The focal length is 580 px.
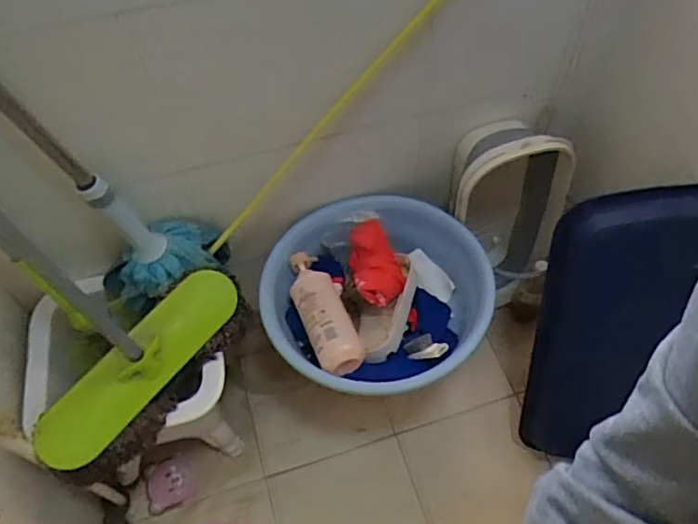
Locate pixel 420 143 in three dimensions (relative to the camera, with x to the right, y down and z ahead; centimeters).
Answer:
(15.2, -25.3, 123.0)

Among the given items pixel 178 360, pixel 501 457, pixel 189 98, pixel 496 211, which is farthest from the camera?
pixel 496 211

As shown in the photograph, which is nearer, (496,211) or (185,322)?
(185,322)

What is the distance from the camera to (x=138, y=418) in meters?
1.010

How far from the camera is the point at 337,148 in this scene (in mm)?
1143

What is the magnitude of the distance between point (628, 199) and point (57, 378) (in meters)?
1.142

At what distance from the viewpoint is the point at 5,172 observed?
108.5 cm

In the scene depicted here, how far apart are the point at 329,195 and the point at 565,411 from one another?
0.705 metres

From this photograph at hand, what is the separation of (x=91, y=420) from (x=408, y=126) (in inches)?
30.93

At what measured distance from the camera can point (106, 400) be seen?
990mm

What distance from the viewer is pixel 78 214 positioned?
120.3cm

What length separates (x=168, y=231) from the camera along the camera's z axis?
1.110 metres

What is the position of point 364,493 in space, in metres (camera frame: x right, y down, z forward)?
(0.035, 0.505, 1.262)

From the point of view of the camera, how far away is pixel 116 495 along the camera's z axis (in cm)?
129.1

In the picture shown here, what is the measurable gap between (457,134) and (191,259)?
618 millimetres

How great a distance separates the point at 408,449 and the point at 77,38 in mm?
1045

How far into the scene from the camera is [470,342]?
106.2 centimetres

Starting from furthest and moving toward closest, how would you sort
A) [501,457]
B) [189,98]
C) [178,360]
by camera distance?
1. [501,457]
2. [189,98]
3. [178,360]

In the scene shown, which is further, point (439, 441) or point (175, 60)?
point (439, 441)

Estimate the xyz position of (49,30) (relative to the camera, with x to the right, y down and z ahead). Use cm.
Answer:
(-50.8, -39.2, 100.4)

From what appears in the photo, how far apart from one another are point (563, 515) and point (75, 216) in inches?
44.31

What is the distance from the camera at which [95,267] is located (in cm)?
130.3
